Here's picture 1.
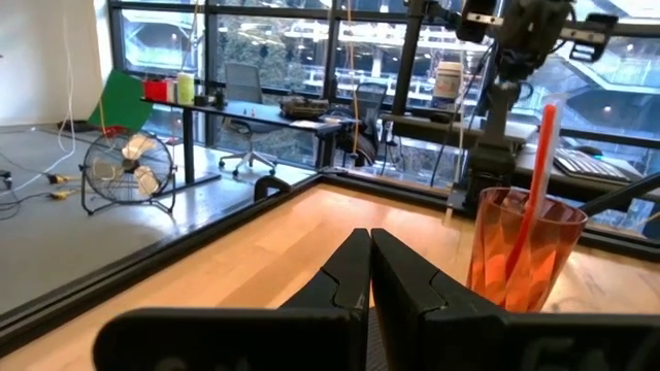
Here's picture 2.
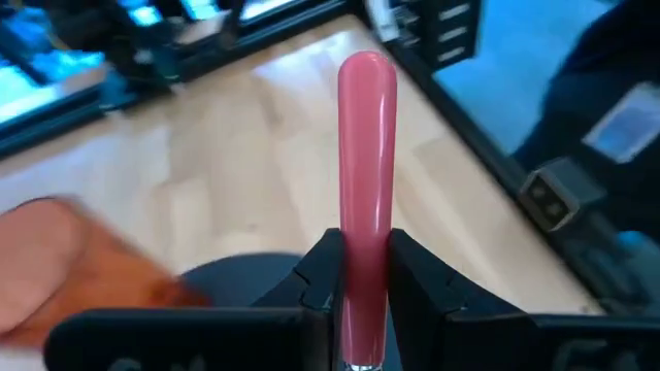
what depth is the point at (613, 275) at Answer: 0.25 m
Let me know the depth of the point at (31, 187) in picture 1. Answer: 2.71 m
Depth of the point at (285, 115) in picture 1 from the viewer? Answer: 2.48 m
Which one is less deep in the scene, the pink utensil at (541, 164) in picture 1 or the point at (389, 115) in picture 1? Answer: the pink utensil at (541, 164) in picture 1
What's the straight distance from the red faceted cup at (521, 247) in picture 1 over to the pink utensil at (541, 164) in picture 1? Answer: 0.08 m
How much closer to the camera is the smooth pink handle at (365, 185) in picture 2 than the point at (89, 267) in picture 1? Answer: 1.72 m
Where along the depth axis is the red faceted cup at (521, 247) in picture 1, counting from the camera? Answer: 0.30 m
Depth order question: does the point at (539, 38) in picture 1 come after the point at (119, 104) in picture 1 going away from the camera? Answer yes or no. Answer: no
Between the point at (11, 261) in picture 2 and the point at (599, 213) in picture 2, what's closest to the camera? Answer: the point at (11, 261) in picture 2
